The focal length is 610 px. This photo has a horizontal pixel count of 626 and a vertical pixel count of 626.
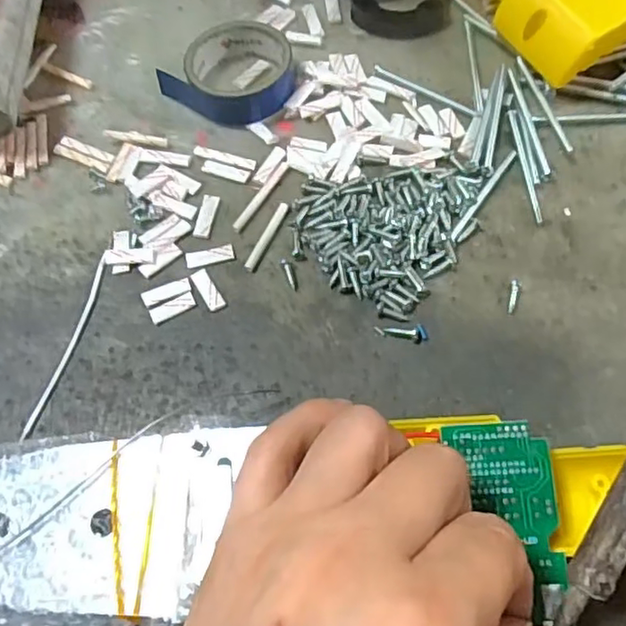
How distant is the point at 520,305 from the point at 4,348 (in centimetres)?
21.9

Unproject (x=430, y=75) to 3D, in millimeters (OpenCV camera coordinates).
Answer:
(60, -121, 312)

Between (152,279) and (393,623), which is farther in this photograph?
(152,279)

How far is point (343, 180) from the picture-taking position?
0.931ft

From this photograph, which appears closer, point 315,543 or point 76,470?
point 315,543

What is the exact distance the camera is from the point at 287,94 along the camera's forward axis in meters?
0.302

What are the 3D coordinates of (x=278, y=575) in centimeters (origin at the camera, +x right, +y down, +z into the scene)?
(-0.8, 5.7, 13.4)

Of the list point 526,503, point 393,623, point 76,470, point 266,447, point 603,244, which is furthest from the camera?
point 603,244

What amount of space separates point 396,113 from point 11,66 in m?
0.181

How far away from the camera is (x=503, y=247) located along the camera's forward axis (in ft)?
0.887

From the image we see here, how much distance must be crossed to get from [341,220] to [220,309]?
67 millimetres

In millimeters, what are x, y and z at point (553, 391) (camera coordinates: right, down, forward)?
(96, 31, 243)

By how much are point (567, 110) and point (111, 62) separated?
0.776ft

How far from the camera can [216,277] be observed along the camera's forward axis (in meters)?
0.267

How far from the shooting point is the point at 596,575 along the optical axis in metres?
0.169

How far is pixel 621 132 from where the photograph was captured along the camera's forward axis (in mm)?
295

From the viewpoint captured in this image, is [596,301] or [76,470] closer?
[76,470]

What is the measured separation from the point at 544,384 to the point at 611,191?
0.333ft

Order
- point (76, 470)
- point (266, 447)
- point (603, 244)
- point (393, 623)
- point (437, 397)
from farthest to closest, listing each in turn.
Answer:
point (603, 244) → point (437, 397) → point (76, 470) → point (266, 447) → point (393, 623)

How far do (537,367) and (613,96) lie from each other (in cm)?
14.6

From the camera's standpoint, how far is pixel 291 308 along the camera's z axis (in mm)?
261

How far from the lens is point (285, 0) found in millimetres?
337

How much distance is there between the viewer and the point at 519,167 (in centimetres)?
28.4
